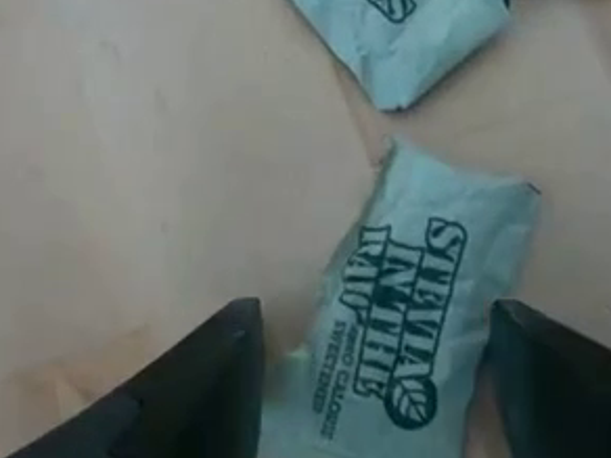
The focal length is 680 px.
(1) Estimate depth: point (124, 323).
Solution: Roughly 11.1 centimeters
(2) how far apart point (185, 237) and point (15, 105)
Solution: Roughly 3.8 centimeters
(3) camera distance: point (450, 203) less than point (536, 356)?
Solution: No
(4) camera to point (185, 237) distance pls
Solution: Roughly 11.4 centimeters
(5) Find the distance between point (149, 74) and the camera.
Solution: Roughly 11.9 centimeters
